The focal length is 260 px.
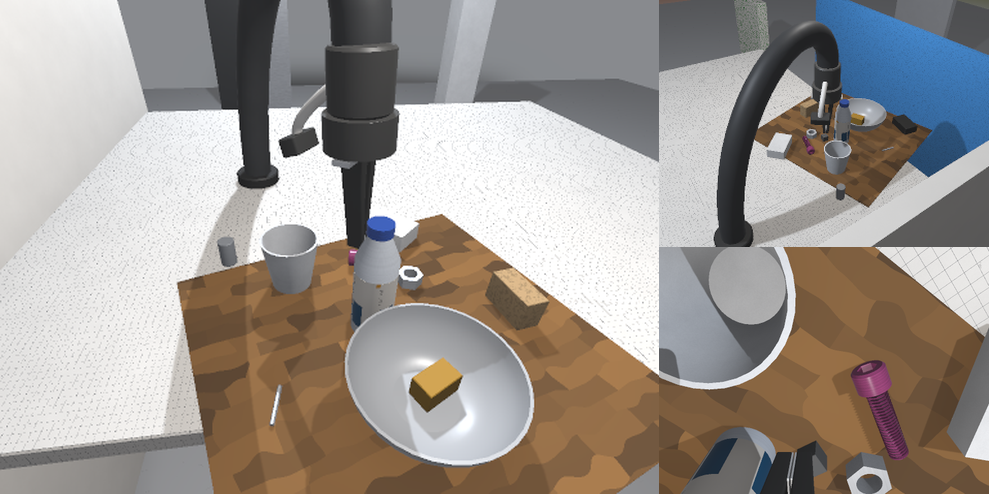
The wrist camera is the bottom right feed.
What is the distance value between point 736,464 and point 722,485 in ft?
0.06

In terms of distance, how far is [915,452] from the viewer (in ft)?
0.70

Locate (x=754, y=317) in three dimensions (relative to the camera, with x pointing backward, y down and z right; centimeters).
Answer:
(-17.2, -3.6, -4.7)

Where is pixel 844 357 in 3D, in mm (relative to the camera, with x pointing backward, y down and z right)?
(-186, -9, 15)

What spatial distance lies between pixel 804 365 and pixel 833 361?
0.02 meters

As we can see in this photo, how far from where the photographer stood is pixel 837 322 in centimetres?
17.7

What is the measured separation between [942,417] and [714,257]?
0.651ft

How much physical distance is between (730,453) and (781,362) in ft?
0.24

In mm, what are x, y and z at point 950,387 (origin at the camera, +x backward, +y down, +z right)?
(-193, 12, 94)

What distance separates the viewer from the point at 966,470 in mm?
220

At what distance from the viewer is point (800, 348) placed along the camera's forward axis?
0.603 ft

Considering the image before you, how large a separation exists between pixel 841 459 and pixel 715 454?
10.0 cm

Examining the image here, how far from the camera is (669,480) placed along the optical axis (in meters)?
0.23

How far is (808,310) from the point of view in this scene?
0.17 m

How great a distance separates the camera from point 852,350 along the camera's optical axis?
0.18 meters

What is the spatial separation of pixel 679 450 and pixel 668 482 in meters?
0.04

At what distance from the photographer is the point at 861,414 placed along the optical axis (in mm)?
202

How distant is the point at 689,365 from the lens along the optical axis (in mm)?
120
